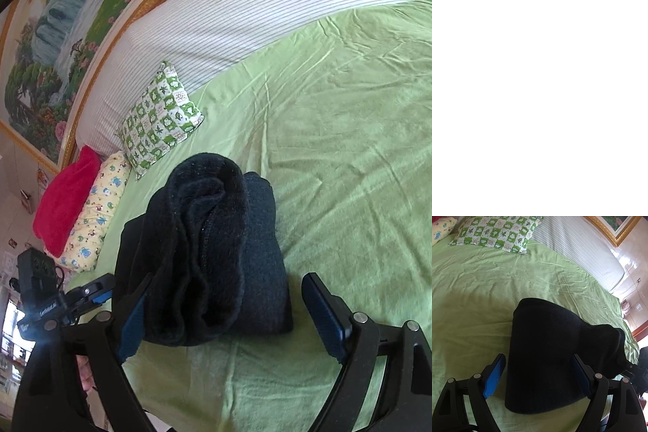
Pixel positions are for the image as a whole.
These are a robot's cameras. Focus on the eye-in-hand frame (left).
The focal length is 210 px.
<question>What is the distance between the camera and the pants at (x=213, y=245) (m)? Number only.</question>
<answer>0.117</answer>
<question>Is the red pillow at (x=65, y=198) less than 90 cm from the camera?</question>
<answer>Yep</answer>
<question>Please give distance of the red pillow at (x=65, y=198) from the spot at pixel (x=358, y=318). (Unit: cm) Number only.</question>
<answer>85.7</answer>
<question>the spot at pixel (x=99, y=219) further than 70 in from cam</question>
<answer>Nope</answer>
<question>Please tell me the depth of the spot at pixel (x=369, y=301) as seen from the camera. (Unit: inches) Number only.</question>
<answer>3.0</answer>
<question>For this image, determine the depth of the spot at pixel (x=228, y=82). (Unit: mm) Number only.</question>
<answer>440</answer>
